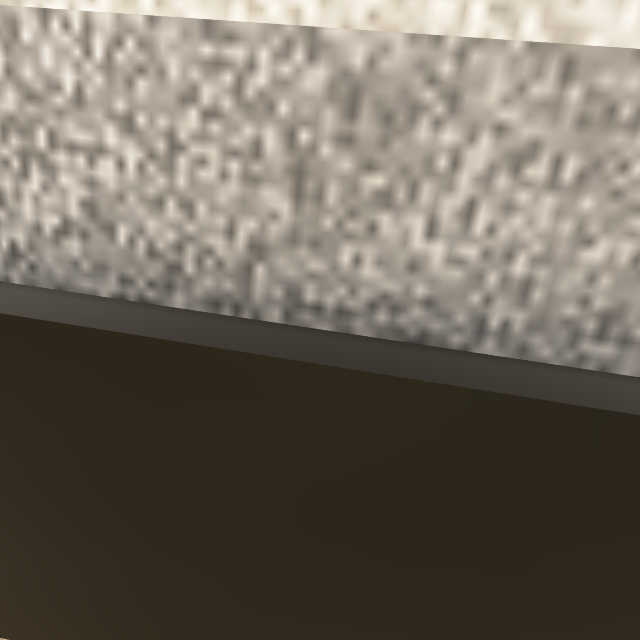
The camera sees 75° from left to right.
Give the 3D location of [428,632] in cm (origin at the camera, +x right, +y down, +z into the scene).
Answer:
(5.2, 15.0, 20.1)

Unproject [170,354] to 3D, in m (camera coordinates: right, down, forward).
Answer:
(-0.066, 0.015, 0.183)

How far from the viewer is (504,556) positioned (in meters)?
0.18

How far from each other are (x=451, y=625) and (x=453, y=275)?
0.17 meters

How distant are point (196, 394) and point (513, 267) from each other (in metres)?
0.16

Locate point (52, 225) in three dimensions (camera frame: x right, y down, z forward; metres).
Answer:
(-0.147, -0.052, 0.231)

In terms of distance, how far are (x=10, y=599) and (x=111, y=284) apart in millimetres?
188

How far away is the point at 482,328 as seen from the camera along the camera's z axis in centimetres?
21.1

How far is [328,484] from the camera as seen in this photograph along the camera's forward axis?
7.41 inches

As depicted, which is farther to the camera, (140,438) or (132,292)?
(132,292)

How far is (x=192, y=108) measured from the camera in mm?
204

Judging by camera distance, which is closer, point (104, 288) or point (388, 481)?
point (388, 481)

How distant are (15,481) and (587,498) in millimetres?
270

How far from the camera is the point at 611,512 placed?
172 millimetres

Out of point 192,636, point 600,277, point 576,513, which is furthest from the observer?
point 192,636

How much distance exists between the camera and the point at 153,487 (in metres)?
0.20

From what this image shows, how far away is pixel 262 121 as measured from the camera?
0.20 m

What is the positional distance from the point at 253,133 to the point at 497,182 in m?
0.12

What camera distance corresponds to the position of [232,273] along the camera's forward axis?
0.730 feet

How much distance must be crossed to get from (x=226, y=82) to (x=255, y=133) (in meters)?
0.03

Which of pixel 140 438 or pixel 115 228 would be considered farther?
pixel 115 228

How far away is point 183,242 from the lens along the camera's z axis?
0.22 m

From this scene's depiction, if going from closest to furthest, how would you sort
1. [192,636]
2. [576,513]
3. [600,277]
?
[576,513] → [600,277] → [192,636]
